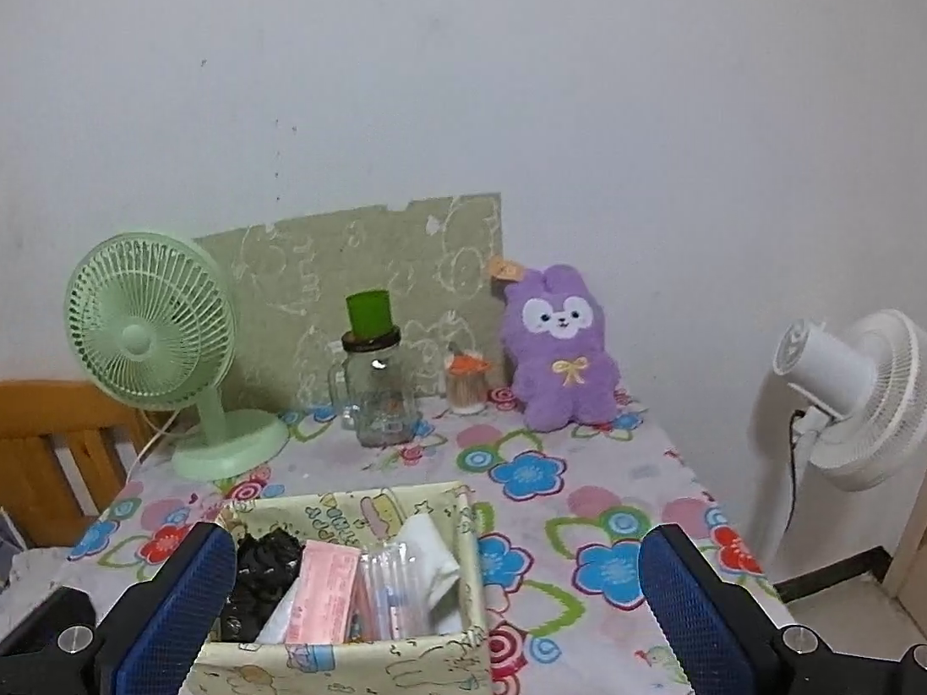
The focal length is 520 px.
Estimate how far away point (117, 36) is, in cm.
53.9
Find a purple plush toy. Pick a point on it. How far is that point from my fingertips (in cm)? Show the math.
Where the fingertips would meet: pixel (440, 527), depth ≈ 12.9 cm
Purple plush toy: pixel (558, 351), depth ≈ 62.3 cm
Ahead = object depth - fingertip depth = 62.3 - 12.9 = 49.4 cm
Right of the fingertips ≈ 14.9 cm
Down from the fingertips ≈ -7.6 cm
Distance = √(ahead² + right² + down²) = √(49.4² + 14.9² + (-7.6)²) = 52.2 cm
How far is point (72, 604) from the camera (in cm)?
10.5
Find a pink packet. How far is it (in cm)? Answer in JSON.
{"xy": [322, 592], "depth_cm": 31.0}
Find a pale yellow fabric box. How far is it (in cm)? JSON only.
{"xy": [356, 676], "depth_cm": 25.6}
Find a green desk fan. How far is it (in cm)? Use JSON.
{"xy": [161, 347], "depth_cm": 50.4}
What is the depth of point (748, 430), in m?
0.818
